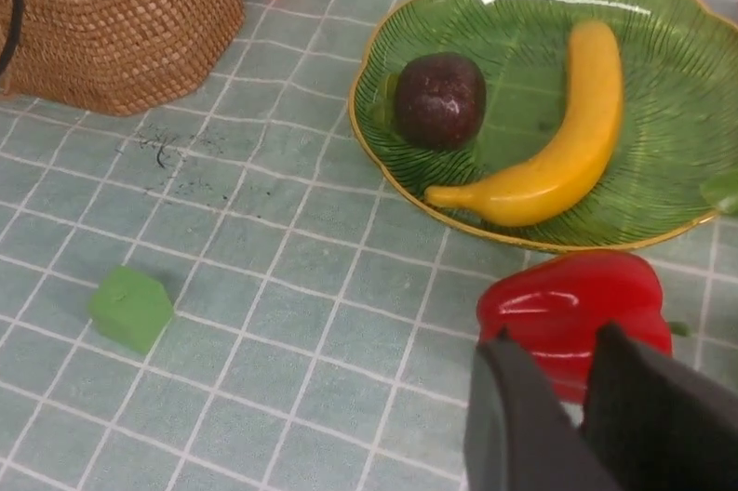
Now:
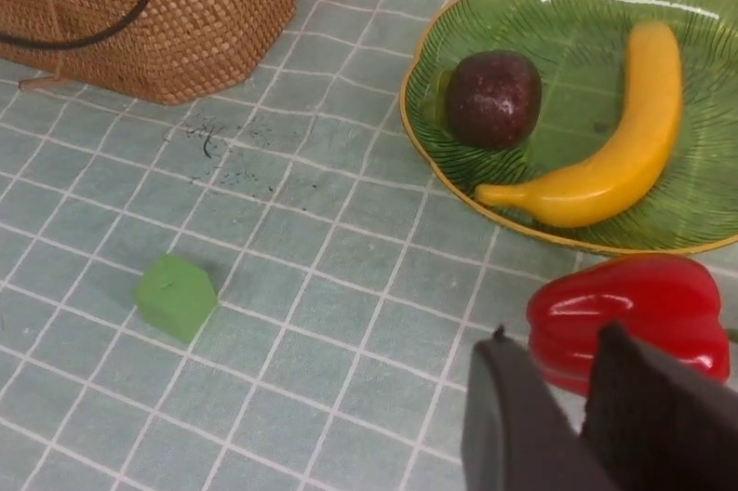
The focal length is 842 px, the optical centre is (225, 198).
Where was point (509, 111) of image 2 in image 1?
[456, 110]
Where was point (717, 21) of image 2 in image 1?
[655, 19]
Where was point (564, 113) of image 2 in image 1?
[509, 114]
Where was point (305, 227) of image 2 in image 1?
[260, 234]
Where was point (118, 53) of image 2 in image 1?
[68, 66]
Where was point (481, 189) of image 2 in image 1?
[431, 191]
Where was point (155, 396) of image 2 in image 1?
[112, 409]
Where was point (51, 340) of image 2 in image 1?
[6, 357]
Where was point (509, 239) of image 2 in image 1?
[459, 240]
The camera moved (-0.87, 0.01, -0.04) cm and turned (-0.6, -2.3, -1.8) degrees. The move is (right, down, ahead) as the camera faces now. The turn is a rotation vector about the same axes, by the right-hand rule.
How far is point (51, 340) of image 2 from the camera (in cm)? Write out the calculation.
Match in image 1: (6, 357)
Lens distortion: small
With the camera's turn undone = (6, 357) rotated by (0.6, 2.3, 1.8) degrees = (37, 340)
Parallax in x = 37 − 51 = -14 px
Pixels from centre = 37 − 225 = -188 px
Depth = (focal length × move right − pixels from centre × move ahead) / parallax = (842 × (-0.87) − (-188) × (-0.04)) / (-14) = (-732.54 − 7.52) / (-14) = -740.06 / (-14) = 52.9 cm
